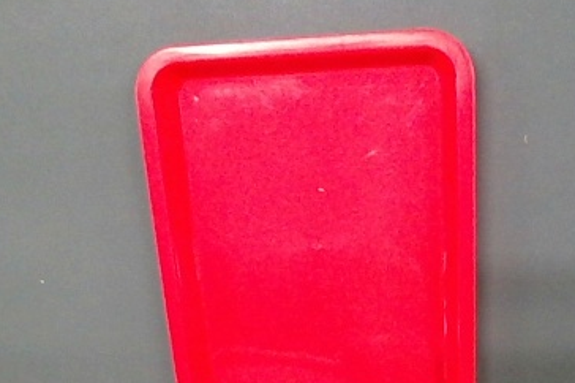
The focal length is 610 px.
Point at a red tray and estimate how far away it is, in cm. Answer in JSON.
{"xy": [313, 231], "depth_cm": 52.5}
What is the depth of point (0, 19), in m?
0.506
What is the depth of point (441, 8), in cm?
46.8
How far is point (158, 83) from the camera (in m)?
0.485
